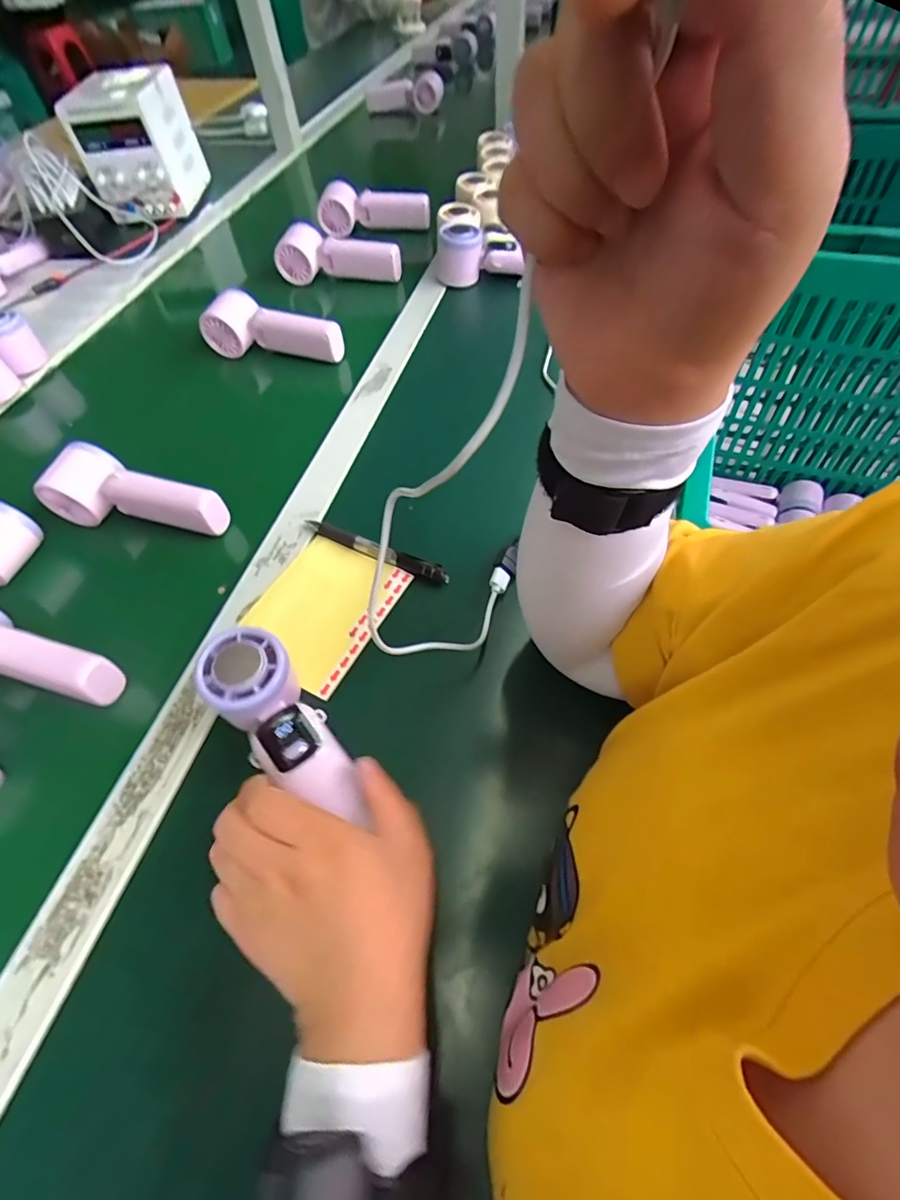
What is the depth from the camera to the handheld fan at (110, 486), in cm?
45.1
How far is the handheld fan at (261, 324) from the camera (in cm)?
59.8
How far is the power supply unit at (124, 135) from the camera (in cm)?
84.6
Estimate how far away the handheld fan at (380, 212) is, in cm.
79.2
